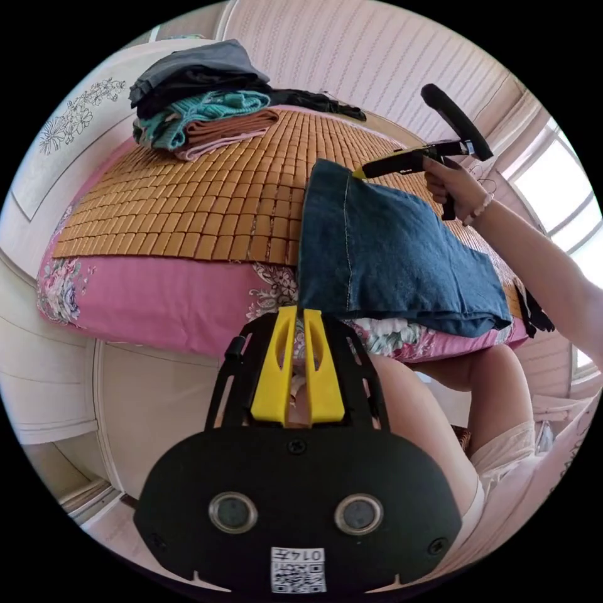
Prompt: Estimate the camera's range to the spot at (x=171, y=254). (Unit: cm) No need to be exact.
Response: The depth is 20 cm.

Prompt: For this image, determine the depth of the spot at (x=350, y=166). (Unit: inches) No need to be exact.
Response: It's roughly 15 in from the lens.

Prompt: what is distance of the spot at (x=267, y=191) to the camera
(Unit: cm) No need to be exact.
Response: The depth is 27 cm.

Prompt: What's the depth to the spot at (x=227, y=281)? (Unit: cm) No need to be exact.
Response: Approximately 22 cm.

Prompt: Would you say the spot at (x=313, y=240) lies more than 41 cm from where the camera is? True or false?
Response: false

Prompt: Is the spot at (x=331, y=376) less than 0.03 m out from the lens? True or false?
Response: false

